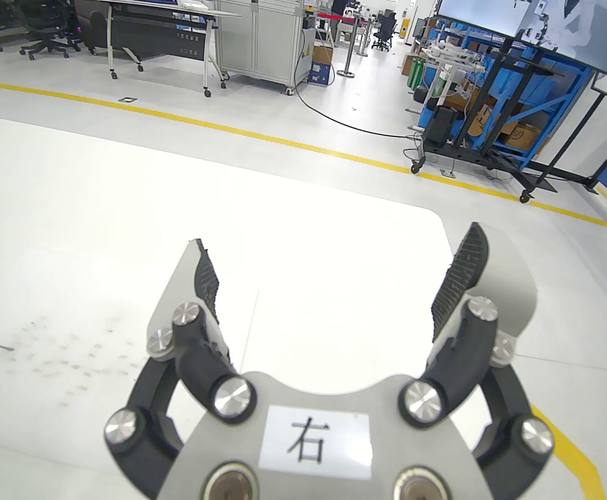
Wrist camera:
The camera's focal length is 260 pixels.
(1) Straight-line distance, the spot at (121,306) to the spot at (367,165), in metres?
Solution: 2.032
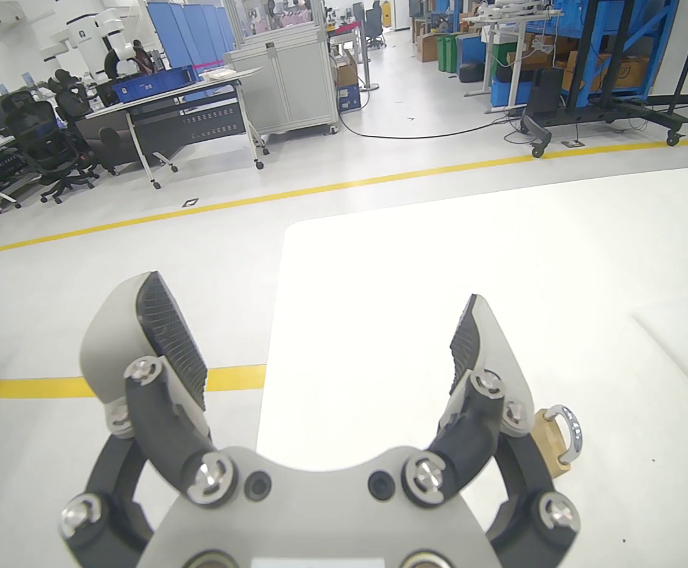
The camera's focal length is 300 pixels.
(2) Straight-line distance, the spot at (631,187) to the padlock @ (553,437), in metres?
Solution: 0.489
